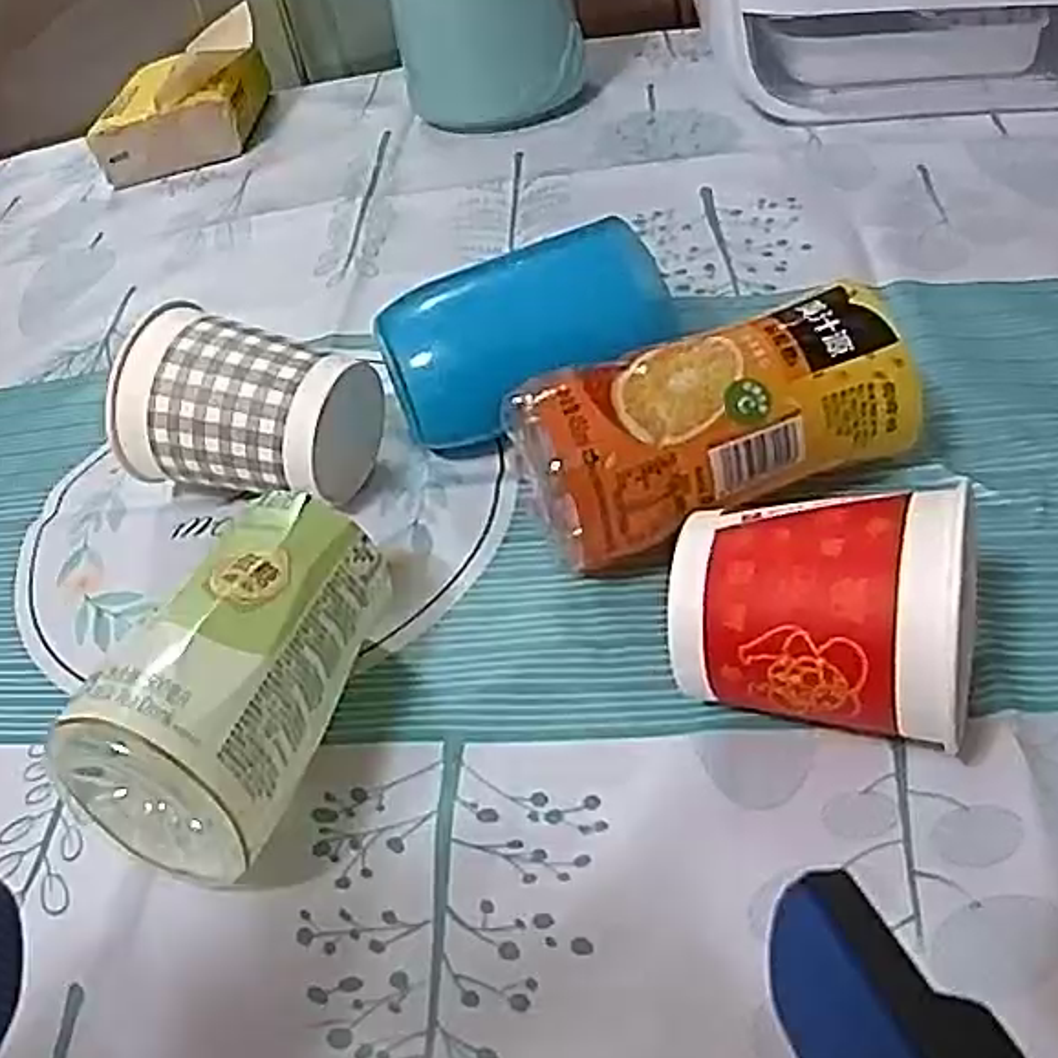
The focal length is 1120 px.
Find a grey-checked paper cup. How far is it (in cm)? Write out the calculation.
Pixel: (242, 399)
Edges: (108, 378), (381, 448)
Apparent size = √((381 − 108)² + (448 − 378)²) = 282 px
True size ≈ 10.5 cm
Depth = focal length × true size / apparent size = 1120 × 10.5 / 282 = 41.7 cm
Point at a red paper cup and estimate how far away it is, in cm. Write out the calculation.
Pixel: (822, 617)
Edges: (817, 725), (824, 498)
Apparent size = √((824 − 817)² + (725 − 498)²) = 227 px
True size ≈ 5.7 cm
Depth = focal length × true size / apparent size = 1120 × 5.7 / 227 = 28.1 cm
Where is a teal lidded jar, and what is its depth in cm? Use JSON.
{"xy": [485, 13], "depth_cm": 58.4}
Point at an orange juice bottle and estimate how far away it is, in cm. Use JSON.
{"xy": [712, 425], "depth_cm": 32.2}
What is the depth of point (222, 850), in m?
0.290
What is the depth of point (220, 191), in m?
0.670
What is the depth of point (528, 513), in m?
0.389
